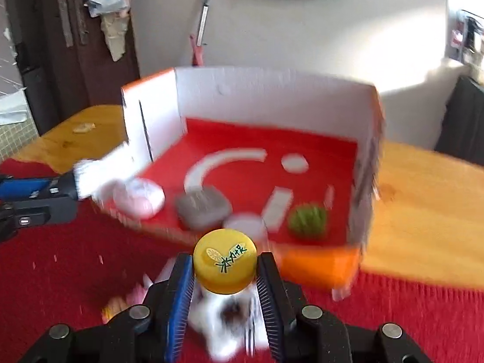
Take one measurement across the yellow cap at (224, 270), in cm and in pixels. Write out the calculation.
Real size ≈ 3.1 cm
Opposite edges: (224, 228), (224, 294)
Size in pixels = 294 - 228 = 66 px
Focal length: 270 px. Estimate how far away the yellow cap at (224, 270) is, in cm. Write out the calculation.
Depth = focal length * real size / size in pixels = 270 * 3.1 / 66 = 12.7 cm
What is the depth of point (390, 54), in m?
0.91
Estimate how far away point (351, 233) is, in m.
0.22
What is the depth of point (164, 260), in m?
0.23
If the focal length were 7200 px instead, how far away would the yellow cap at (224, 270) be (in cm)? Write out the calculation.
Depth = focal length * real size / size in pixels = 7200 * 3.1 / 66 = 338.2 cm
